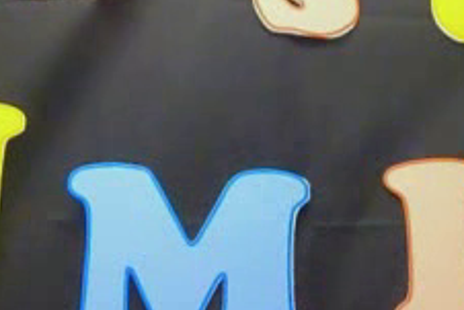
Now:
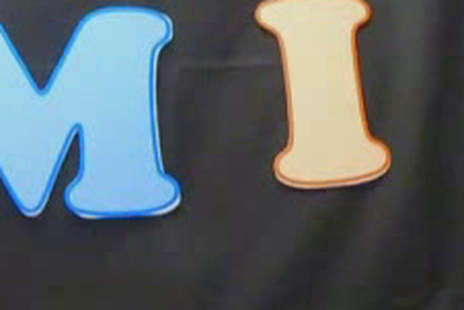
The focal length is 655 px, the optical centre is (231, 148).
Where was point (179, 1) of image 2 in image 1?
[316, 164]
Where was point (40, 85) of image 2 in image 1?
[190, 236]
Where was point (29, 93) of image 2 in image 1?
[180, 243]
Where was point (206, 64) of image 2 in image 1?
[338, 223]
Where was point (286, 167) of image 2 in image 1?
out of view
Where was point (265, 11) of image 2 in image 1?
[392, 175]
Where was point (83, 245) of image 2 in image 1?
out of view
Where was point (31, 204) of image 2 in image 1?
out of view
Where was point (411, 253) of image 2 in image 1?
out of view
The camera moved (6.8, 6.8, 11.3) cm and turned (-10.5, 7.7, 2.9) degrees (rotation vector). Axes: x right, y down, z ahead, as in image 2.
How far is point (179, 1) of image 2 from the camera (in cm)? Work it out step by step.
Match in image 1: (316, 164)
Lens distortion: too large to triangulate
Depth by eye ≈ 87.2 cm
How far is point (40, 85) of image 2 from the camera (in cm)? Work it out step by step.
Match in image 1: (190, 236)
Lens distortion: too large to triangulate
Depth by eye ≈ 82.6 cm
